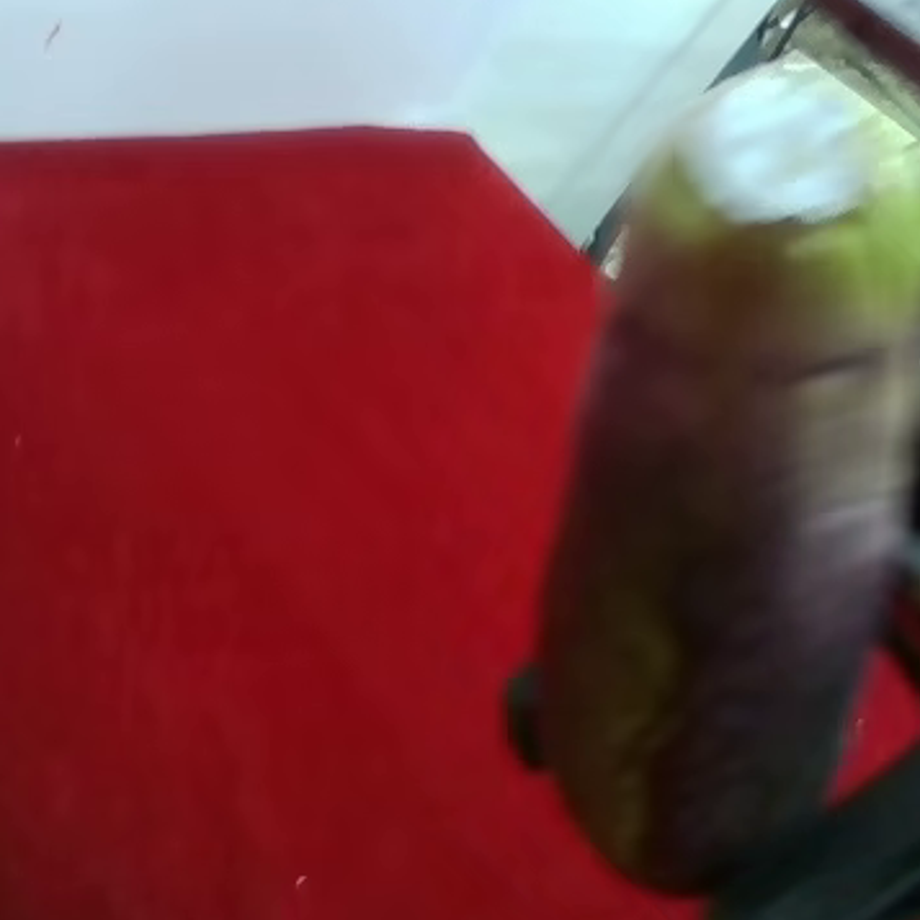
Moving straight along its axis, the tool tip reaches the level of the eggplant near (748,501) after 4 cm.
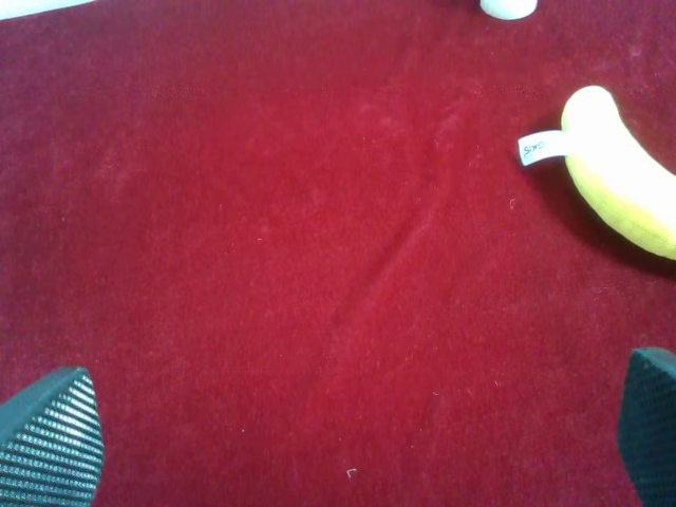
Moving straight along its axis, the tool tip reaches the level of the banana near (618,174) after 31 cm.
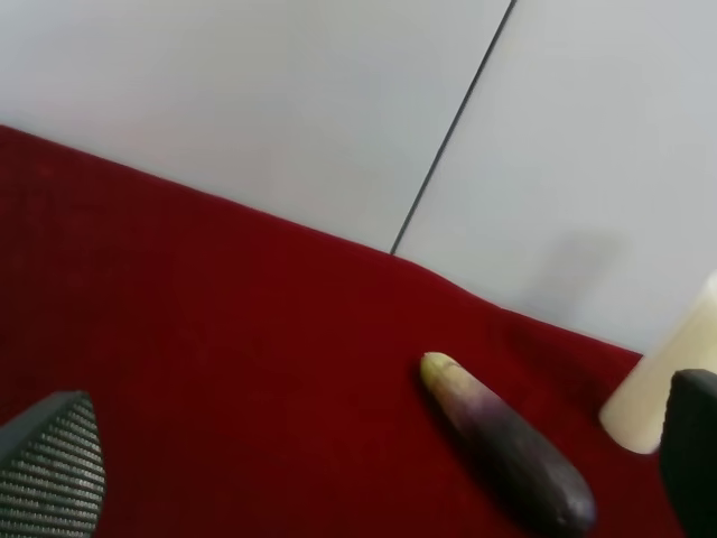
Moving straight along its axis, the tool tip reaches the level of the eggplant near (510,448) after 26 cm.
